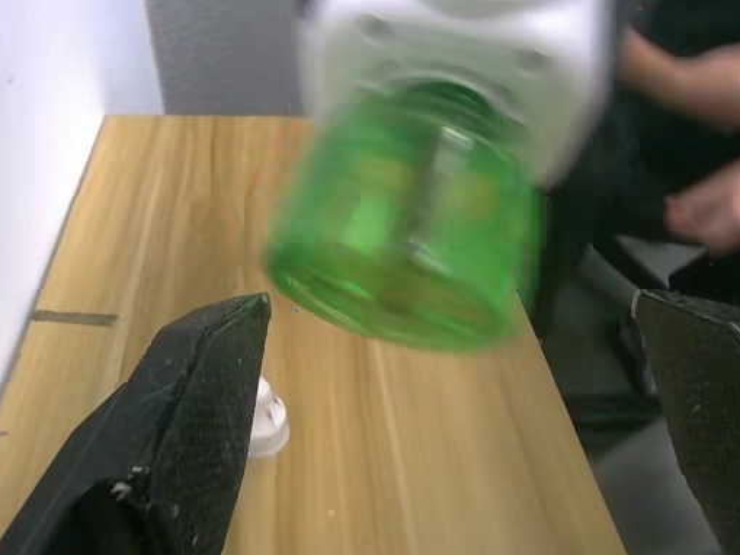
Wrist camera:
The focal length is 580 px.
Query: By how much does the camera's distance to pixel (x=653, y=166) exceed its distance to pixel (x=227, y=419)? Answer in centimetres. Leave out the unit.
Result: 77.6
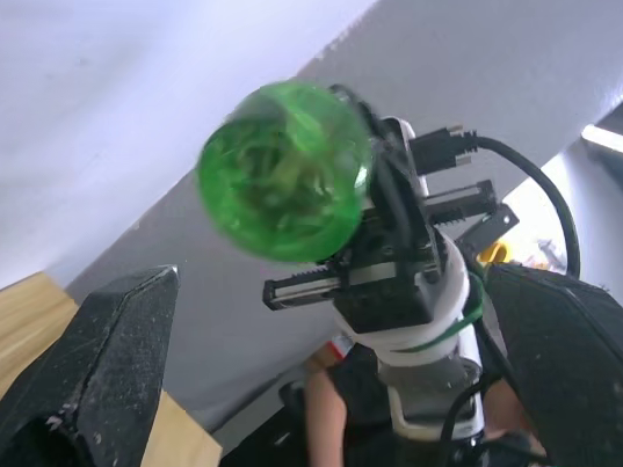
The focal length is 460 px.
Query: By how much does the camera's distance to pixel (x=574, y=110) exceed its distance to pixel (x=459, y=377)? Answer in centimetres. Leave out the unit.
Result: 51.9
